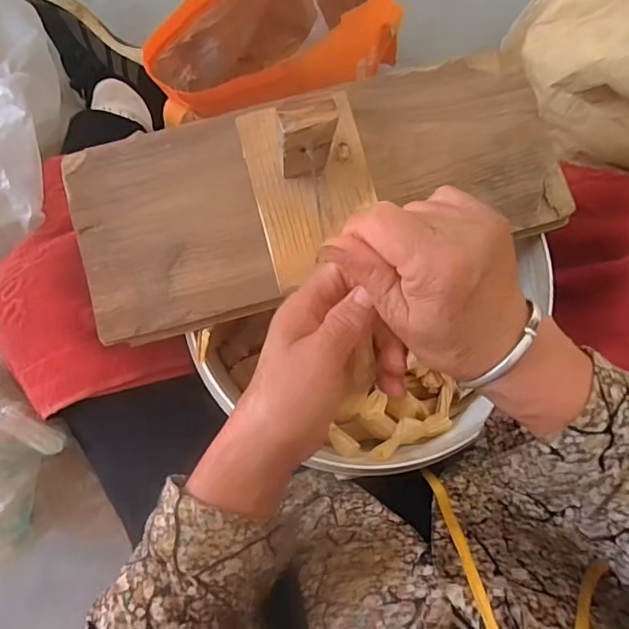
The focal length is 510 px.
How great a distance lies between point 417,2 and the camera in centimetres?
82.7

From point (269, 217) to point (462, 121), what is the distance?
0.18 metres

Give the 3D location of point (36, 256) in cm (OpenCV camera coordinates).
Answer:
(-24.1, -5.0, 44.0)

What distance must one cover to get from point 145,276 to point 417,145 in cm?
24.2

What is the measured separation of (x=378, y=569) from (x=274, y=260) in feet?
0.74

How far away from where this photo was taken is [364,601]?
1.027ft

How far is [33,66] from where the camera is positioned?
53.1 cm

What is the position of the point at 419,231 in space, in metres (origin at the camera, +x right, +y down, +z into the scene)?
(0.050, -0.040, 0.243)

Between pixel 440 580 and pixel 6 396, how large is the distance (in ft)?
1.25

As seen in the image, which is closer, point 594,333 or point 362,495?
point 362,495

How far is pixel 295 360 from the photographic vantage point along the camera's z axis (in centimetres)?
26.8

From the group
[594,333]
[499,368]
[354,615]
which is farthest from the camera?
[594,333]

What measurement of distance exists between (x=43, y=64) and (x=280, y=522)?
1.750 ft

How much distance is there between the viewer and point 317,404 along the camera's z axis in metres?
0.27

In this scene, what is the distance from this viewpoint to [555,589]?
12.36 inches

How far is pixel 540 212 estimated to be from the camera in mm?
410

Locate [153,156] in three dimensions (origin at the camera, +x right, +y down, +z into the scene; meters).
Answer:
(-0.131, -0.129, 0.415)

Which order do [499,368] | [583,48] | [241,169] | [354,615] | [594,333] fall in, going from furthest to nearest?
[583,48] → [594,333] → [241,169] → [354,615] → [499,368]

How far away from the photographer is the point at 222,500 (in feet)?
0.89

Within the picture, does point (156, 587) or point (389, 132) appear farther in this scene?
point (389, 132)

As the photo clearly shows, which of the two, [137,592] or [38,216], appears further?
[38,216]

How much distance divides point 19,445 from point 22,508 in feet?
0.19

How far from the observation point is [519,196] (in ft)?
1.35
